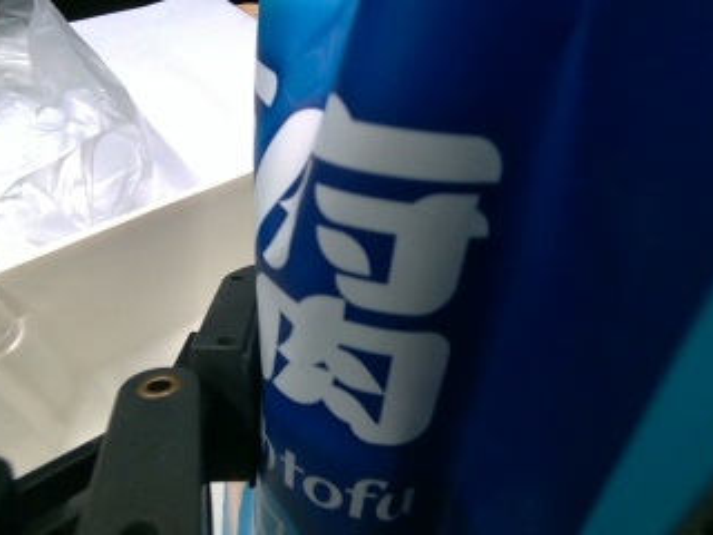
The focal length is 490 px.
The blue pouch near x=515, y=255 has a depth from the camera of 2.0 inches.
The distance from the camera to point x=154, y=346 is 9.4 inches.
For point x=210, y=190 versus point x=221, y=404, the deeper object is point x=210, y=190.
Point x=72, y=406 appears at a camera distance of 8.3 inches.
Point x=221, y=181 and point x=362, y=328 differ in depth, and the closer of them is point x=362, y=328.
From where the picture was taken, point x=194, y=143 is about 14.3 inches away.
